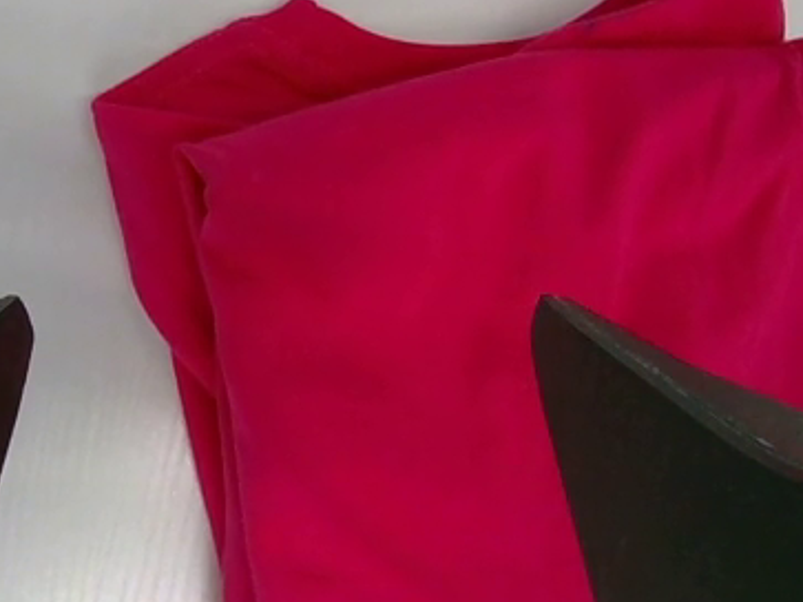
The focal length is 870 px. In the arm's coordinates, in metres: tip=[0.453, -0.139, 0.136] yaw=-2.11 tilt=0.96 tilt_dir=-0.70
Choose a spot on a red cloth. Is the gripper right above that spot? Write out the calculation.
Red cloth: at (355, 204)
Where the gripper would land: (210, 294)
Gap right in the image ≈ 0.039 m
Gap up in the image ≈ 0.024 m
Image right, in the arm's axes = (cos(yaw), sin(yaw)) = (cos(-2.11), sin(-2.11)) = (-0.513, -0.858)
Image up, in the arm's axes = (-sin(yaw), cos(yaw)) = (0.858, -0.513)
Move = gap right × image right + gap up × image up = 0.039 × (-0.513, -0.858) + 0.024 × (0.858, -0.513) = (0.001, -0.046) m
Goal = tip + move = (0.453, -0.139) + (0.001, -0.046) = (0.454, -0.185) m
Length of the move = √(0.001² + (-0.046)²) = 0.046 m
Lined up (within 0.02 m)? 0.046 ≥ 0.02, so no
